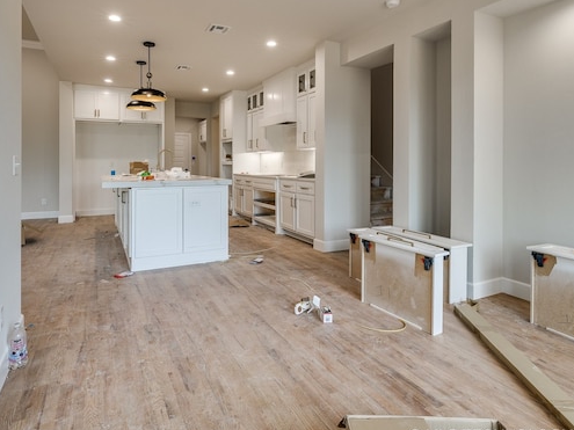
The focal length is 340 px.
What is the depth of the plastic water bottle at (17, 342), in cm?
190.4
